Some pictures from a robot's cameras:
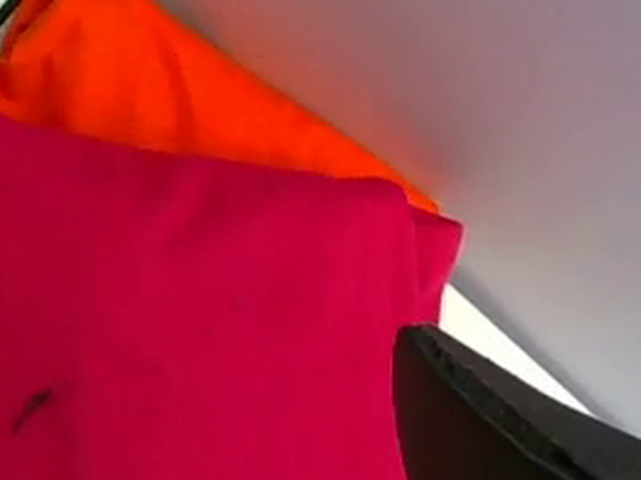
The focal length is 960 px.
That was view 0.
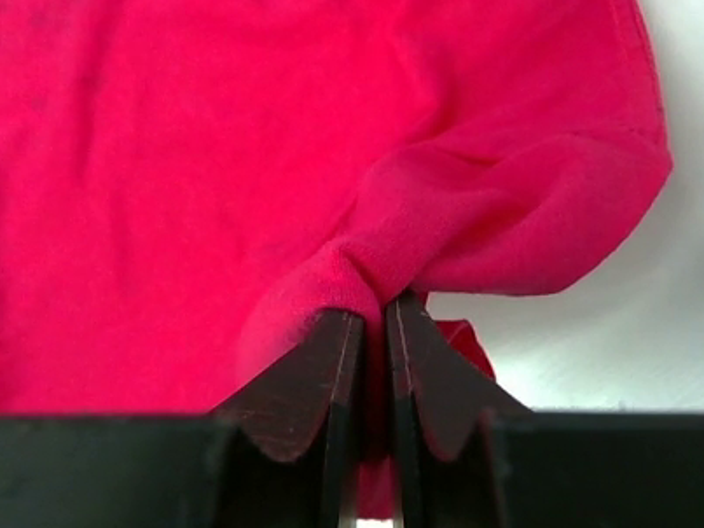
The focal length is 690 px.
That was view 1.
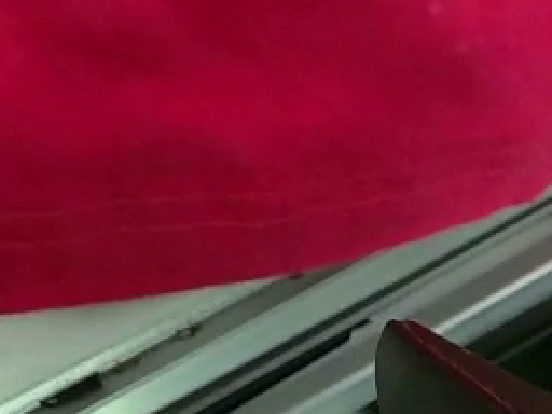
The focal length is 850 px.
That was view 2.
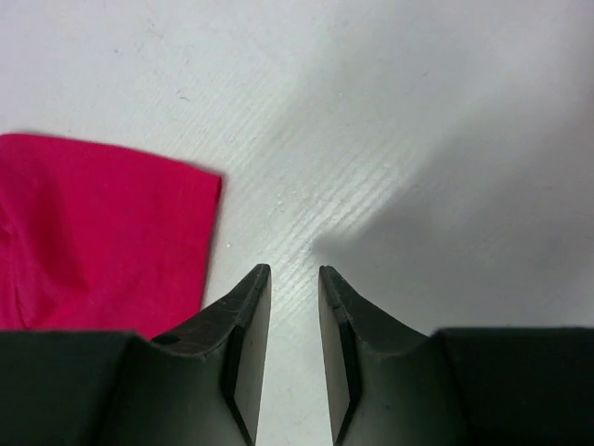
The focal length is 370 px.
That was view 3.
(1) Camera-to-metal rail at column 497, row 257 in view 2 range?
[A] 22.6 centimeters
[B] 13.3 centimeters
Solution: A
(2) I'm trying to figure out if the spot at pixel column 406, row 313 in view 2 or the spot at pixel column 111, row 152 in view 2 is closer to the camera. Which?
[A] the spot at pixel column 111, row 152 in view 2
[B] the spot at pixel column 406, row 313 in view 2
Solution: A
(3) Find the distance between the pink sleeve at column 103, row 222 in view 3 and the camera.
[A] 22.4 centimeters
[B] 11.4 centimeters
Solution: A
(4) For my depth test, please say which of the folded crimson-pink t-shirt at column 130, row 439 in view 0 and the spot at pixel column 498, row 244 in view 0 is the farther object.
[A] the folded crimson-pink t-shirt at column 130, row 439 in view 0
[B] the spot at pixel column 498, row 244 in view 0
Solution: B
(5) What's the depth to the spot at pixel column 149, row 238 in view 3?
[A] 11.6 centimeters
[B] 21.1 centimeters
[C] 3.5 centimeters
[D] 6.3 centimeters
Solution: B
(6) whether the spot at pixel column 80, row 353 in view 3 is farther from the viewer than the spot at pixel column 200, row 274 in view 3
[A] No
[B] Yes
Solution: A
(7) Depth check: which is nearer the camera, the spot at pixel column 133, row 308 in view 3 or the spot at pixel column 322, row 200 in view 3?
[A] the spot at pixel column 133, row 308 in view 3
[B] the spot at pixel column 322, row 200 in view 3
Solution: B
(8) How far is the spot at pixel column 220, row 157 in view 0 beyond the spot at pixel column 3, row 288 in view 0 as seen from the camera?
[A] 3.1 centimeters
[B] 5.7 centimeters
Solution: B
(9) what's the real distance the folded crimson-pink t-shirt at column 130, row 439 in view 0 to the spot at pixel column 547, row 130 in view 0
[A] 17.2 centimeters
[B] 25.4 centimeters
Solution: A
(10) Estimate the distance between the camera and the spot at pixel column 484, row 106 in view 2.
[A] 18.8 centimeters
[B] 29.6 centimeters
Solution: A
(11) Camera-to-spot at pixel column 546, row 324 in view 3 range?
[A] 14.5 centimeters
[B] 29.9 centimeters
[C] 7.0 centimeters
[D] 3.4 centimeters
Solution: A
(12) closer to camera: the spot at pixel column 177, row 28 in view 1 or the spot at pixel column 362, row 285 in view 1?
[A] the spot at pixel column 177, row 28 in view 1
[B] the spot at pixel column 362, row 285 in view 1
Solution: B
